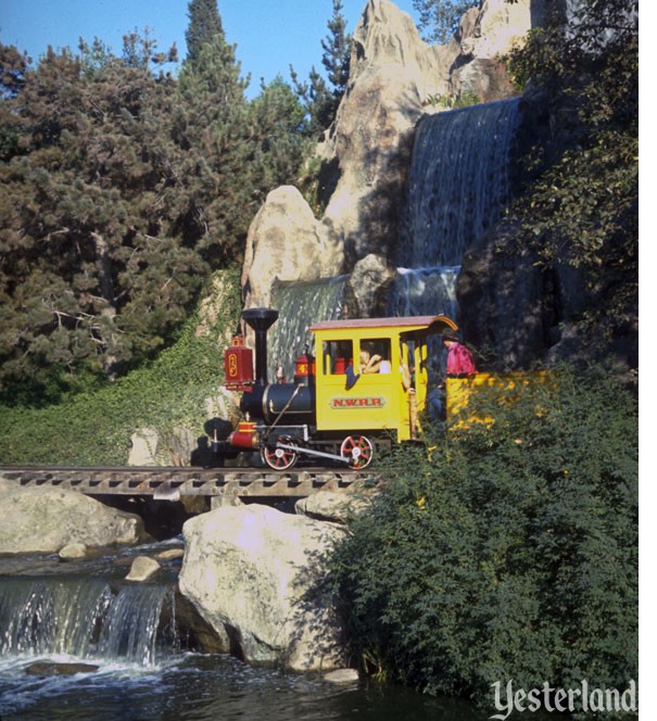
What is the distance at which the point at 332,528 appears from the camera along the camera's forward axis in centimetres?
1059

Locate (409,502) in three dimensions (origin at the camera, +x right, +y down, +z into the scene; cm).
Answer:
(74, 128, 920)

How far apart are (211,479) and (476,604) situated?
725cm

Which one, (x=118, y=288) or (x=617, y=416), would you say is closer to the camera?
(x=617, y=416)

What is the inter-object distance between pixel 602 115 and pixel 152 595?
755 cm

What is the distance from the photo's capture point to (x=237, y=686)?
9586 mm

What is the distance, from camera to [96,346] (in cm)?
2491

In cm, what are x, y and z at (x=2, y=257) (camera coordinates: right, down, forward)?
(-796, -251, 2486)

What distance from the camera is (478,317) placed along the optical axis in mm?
17906

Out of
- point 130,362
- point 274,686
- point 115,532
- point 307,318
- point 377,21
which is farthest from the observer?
point 377,21

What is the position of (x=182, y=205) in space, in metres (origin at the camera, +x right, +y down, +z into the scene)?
(-3.72, -3.96, 26.00)

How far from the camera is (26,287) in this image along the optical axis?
81.9ft

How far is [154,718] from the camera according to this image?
8.91 meters

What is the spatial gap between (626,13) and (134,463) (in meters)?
12.8

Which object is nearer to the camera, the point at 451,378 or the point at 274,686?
the point at 274,686

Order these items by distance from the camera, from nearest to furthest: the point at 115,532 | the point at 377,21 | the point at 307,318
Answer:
the point at 115,532 < the point at 307,318 < the point at 377,21

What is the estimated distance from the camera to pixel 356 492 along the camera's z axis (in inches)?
407

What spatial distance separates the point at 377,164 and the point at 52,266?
857cm

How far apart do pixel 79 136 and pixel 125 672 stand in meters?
17.3

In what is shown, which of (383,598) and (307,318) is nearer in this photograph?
(383,598)

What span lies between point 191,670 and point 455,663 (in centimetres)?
322

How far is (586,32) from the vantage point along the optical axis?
1322 centimetres

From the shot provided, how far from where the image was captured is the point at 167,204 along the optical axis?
2619 cm
